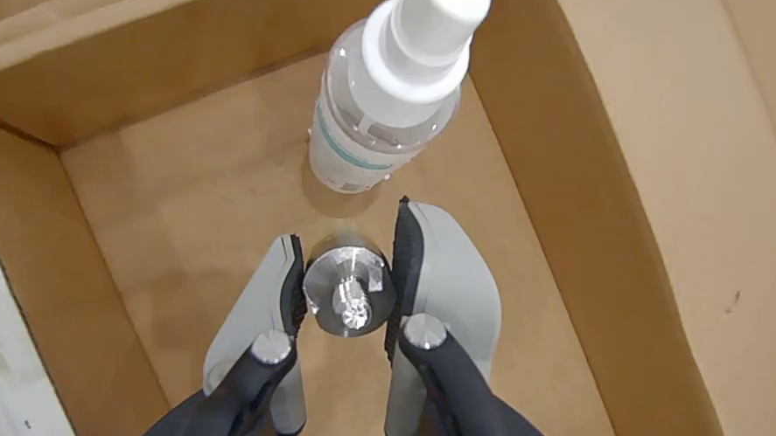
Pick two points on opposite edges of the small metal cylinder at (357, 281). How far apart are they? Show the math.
True span ~ 2.3 cm
Edge pixels: (304, 295), (389, 273)
Span in pixels = sqrt((389 - 304)**2 + (295 - 273)**2) = 88 px
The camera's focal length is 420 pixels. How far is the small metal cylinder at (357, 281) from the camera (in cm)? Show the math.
Distance = focal length * true span / span in pixels = 420 * 2.3 / 88 = 11.0 cm
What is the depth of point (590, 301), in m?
0.209
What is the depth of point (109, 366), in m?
0.157
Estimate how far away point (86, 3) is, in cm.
13.3
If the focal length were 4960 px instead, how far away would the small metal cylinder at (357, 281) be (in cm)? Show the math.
Distance = focal length * true span / span in pixels = 4960 * 2.3 / 88 = 129.6 cm
